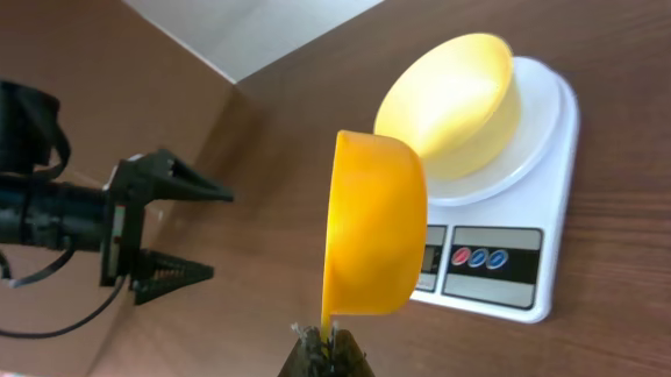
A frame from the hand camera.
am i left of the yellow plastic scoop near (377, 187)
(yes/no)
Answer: yes
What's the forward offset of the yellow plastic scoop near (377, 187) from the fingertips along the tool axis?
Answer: 2.9 cm
